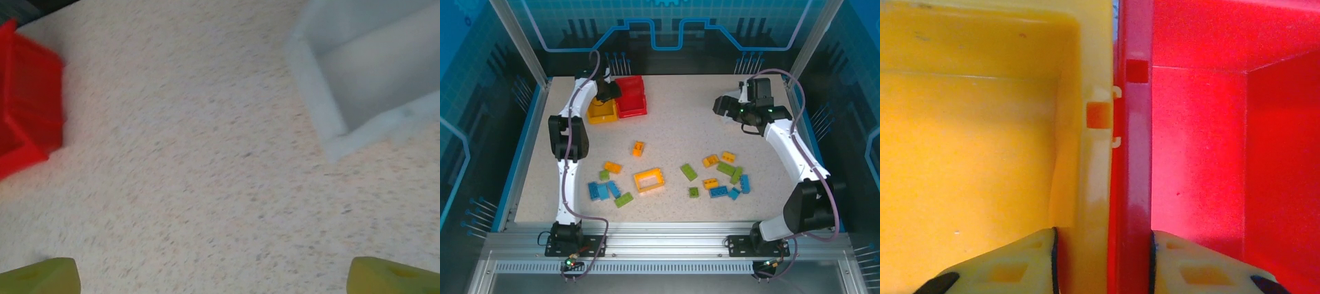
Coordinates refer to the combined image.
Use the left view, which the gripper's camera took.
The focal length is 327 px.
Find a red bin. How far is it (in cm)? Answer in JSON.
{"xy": [11, 107], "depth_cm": 37.0}
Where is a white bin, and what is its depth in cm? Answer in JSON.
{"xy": [388, 74], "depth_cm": 28.3}
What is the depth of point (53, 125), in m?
0.424
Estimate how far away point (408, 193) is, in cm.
25.6
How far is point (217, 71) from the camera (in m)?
0.358
